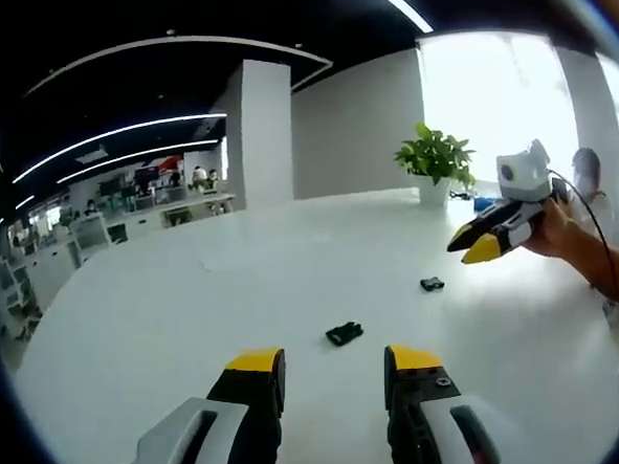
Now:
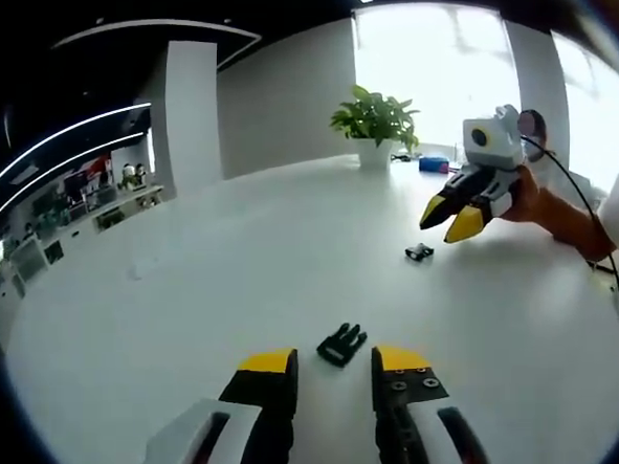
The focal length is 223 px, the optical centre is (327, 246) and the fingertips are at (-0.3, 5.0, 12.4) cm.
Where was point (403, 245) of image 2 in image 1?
[425, 275]
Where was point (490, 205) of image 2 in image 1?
[508, 234]
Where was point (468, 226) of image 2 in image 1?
[485, 251]
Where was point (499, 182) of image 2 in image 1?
[521, 214]
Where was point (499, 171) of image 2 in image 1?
[524, 203]
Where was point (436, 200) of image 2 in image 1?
[465, 228]
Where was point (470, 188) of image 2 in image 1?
[497, 218]
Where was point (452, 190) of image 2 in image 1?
[481, 220]
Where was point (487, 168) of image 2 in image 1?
[516, 201]
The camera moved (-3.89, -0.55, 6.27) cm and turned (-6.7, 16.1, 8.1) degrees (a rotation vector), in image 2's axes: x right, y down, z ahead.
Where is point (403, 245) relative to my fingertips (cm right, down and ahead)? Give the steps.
Same point in image 1: (425, 275)
Lens distortion: too large to triangulate
Depth by eye ≈ 24.7 cm
Right of the camera ≈ 8.8 cm
Down from the camera ≈ -0.1 cm
Offset = (right, down, depth) − fingertips = (8.8, -0.1, 24.7) − (-0.3, 5.0, 12.4) = (9.1, -5.1, 12.3) cm
If I closed now, would that point be between the fingertips? no
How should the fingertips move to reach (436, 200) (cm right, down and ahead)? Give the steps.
Same point in image 1: (465, 228)
Lens distortion: too large to triangulate
Depth by eye ≈ 23.5 cm
Right of the camera ≈ 12.8 cm
Down from the camera ≈ -5.3 cm
Offset = (right, down, depth) − fingertips = (12.8, -5.3, 23.5) − (-0.3, 5.0, 12.4) = (13.1, -10.3, 11.1) cm
If I closed now, would that point be between the fingertips? no
